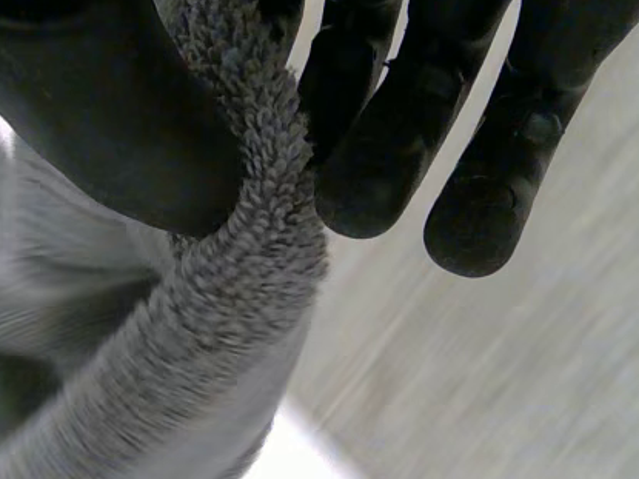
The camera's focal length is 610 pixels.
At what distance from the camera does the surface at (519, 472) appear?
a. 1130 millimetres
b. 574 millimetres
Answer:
b
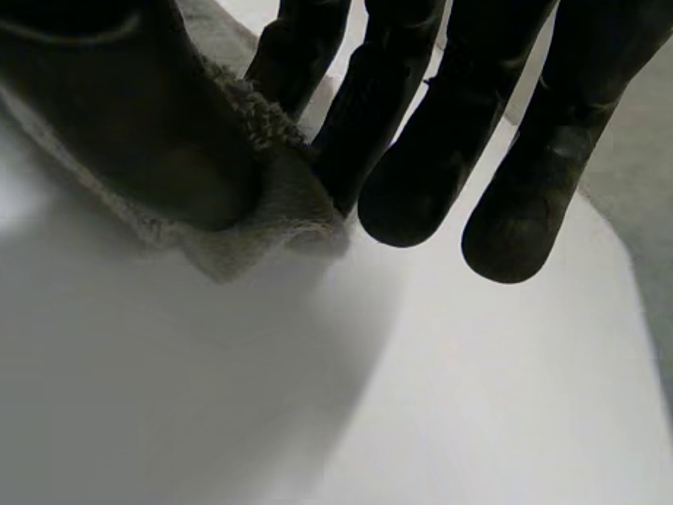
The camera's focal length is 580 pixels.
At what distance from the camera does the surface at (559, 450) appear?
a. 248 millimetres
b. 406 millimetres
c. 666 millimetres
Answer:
a
